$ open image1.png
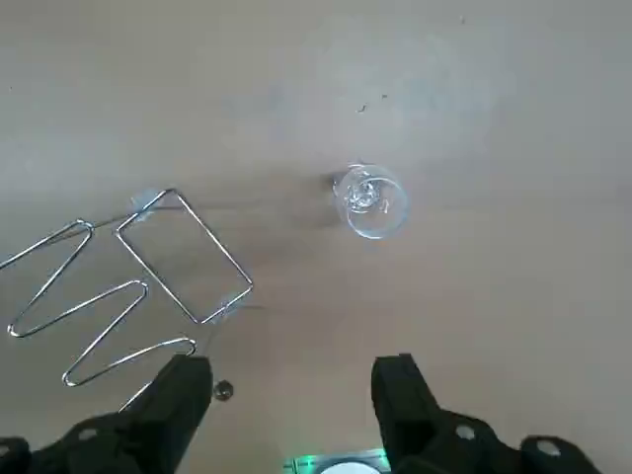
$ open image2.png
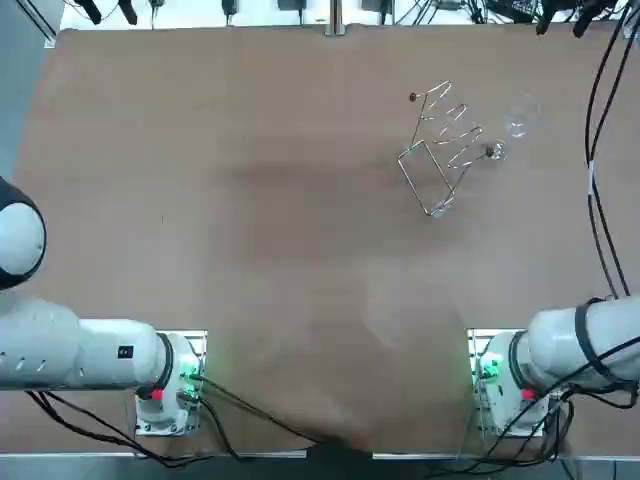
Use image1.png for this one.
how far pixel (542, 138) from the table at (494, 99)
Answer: 9.5 centimetres.
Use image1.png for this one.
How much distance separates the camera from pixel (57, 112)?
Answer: 54.0 centimetres.
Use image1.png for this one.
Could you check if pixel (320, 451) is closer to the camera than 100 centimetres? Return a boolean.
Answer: True
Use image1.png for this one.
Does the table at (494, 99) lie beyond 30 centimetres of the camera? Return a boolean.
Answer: True
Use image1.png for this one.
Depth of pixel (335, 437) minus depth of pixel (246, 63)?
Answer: 16.3 centimetres.
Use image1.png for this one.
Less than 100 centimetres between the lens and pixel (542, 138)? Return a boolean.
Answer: True
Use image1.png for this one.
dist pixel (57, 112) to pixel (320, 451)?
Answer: 70.1 centimetres.
